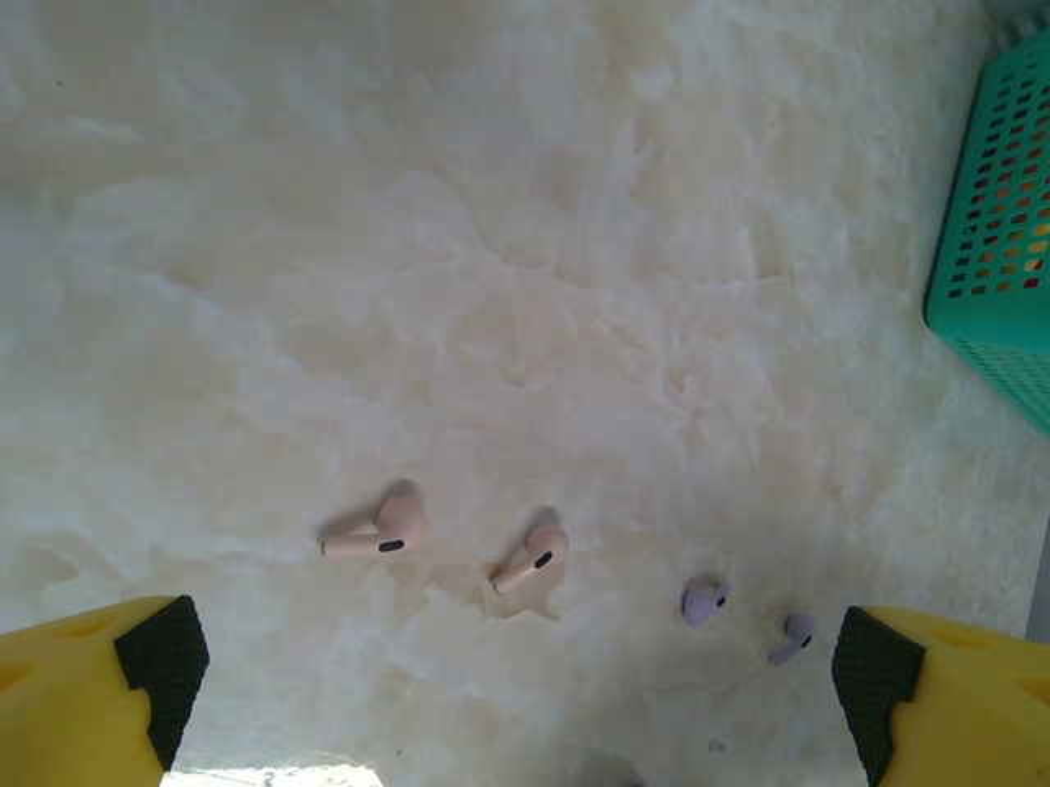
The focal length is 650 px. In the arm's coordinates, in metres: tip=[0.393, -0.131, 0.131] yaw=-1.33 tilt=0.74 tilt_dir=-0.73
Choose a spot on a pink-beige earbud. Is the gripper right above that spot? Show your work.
Pink-beige earbud: pixel (402, 525)
Spot straight below the gripper: (274, 494)
Gap right in the image ≈ 0.035 m
Gap up in the image ≈ -0.013 m
Image right, in the arm's axes = (cos(yaw), sin(yaw)) = (cos(-1.33), sin(-1.33)) = (0.238, -0.971)
Image up, in the arm's axes = (-sin(yaw), cos(yaw)) = (0.971, 0.238)
Move = gap right × image right + gap up × image up = 0.035 × (0.238, -0.971) + (-0.013) × (0.971, 0.238) = (-0.004, -0.037) m
New position = tip + move = (0.393, -0.131) + (-0.004, -0.037) = (0.389, -0.168) m
Distance to move = √((-0.004)² + (-0.037)²) = 0.037 m
Lined up (within 0.02 m)? 0.037 ≥ 0.02, so no
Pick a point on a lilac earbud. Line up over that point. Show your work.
Lilac earbud: pixel (799, 627)
Spot straight below the gripper: (274, 494)
Gap right in the image ≈ 0.268 m
Gap up in the image ≈ -0.103 m
Image right, in the arm's axes = (cos(yaw), sin(yaw)) = (cos(-1.33), sin(-1.33)) = (0.238, -0.971)
Image up, in the arm's axes = (-sin(yaw), cos(yaw)) = (0.971, 0.238)
Move = gap right × image right + gap up × image up = 0.268 × (0.238, -0.971) + (-0.103) × (0.971, 0.238) = (-0.036, -0.285) m
New position = tip + move = (0.393, -0.131) + (-0.036, -0.285) = (0.357, -0.416) m
Distance to move = √((-0.036)² + (-0.285)²) = 0.287 m
Lined up already (within 0.02 m)? 0.287 ≥ 0.02, so no
